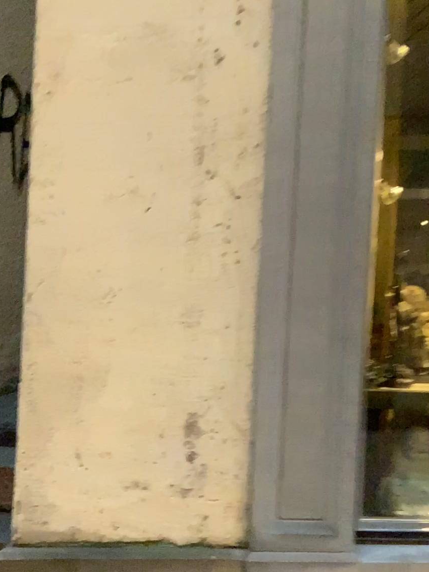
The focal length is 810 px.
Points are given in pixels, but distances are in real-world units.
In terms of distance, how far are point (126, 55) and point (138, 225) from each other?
36cm

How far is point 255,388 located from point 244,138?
0.55m

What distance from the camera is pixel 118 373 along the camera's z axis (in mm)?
1720

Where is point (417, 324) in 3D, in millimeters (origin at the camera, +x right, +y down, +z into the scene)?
(552, 106, 2227)

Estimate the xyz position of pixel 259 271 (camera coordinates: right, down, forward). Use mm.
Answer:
(97, -31, 1779)

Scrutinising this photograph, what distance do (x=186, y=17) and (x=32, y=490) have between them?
1.06m

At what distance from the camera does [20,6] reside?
4445 mm

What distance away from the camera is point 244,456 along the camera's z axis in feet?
5.78

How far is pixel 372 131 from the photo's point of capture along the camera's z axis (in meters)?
1.82

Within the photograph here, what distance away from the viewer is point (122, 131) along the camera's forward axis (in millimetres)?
1750

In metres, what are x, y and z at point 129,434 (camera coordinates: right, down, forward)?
(-0.18, 0.32, 1.72)

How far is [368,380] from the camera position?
5.88ft

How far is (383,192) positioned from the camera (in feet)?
6.05

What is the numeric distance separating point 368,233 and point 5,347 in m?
3.00

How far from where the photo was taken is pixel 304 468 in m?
1.78

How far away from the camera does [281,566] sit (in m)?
1.74
